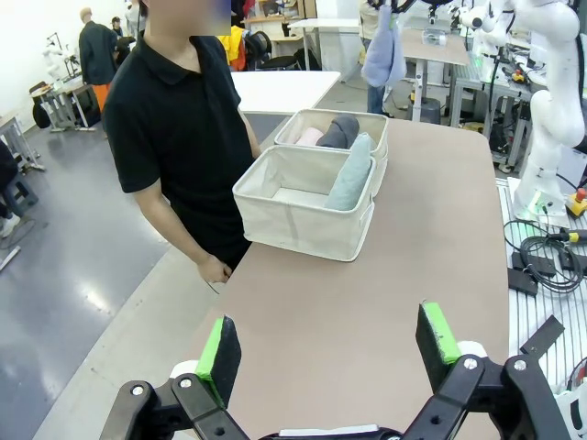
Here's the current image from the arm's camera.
Tell me the distance from the camera to point (x=482, y=99). Approximately 8.6 ft
Can you estimate how far point (x=282, y=12) is from point (x=326, y=86)? Approximately 9.3 ft
What's the range from the camera to point (x=326, y=86)? Approximately 5.0 ft
Estimate the distance that separates point (x=164, y=124) and point (x=482, y=99). Approximately 9.9 ft
